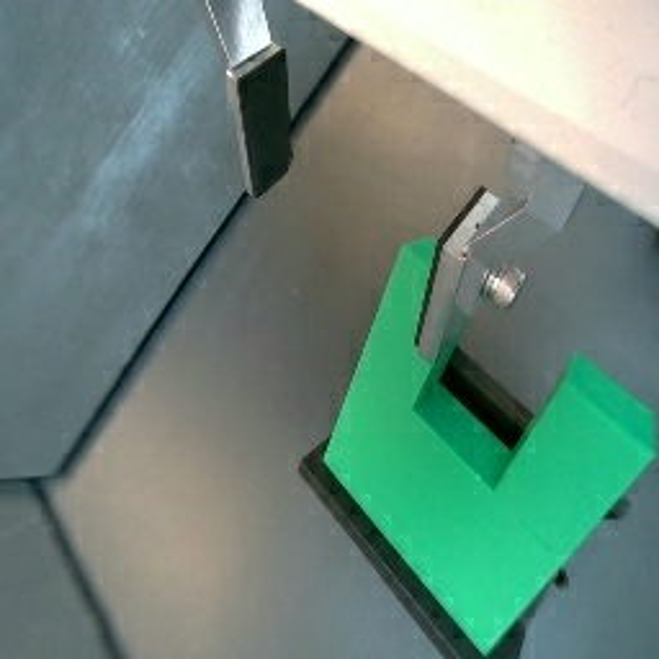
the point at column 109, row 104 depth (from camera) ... 10.7 inches.
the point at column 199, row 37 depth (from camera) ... 11.1 inches.
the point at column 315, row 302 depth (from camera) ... 10.8 inches.
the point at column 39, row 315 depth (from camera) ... 10.8 inches.
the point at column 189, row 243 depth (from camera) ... 11.7 inches.
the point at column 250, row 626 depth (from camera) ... 9.2 inches.
